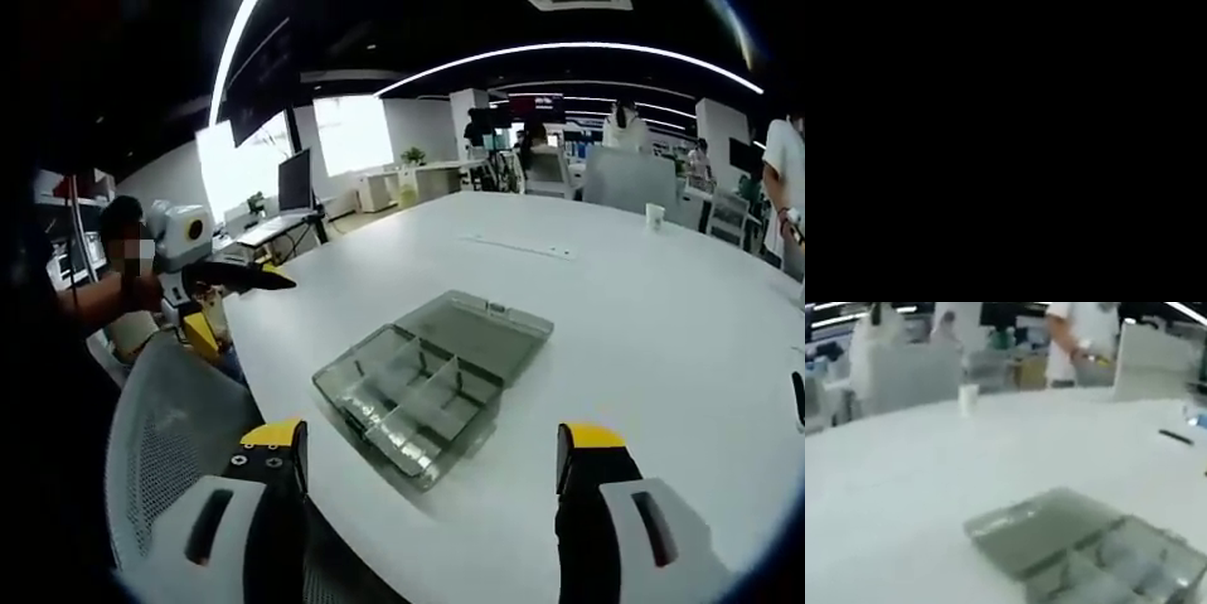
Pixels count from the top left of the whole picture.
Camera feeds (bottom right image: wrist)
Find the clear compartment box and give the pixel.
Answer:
(1088, 577)

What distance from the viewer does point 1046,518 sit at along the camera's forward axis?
365 mm

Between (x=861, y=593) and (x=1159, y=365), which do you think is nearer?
(x=861, y=593)

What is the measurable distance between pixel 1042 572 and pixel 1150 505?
257mm

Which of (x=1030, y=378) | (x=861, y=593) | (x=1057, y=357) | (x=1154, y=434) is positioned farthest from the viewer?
(x=1030, y=378)

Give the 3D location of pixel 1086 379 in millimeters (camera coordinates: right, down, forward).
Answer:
(447, -442, 1632)

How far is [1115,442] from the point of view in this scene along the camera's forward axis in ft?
2.278

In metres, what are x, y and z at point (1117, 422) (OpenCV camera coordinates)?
(0.349, -0.103, 0.876)

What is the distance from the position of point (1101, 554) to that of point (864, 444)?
0.689 meters

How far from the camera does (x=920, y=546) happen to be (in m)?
0.353

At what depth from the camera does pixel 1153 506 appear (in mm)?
413

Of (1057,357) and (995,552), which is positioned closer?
(995,552)

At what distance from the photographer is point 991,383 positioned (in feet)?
10.333

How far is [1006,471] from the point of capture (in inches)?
21.44

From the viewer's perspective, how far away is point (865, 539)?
14.53 inches

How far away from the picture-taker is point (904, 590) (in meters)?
0.282

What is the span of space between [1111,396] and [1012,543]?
117.3 centimetres

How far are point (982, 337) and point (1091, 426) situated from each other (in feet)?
14.886
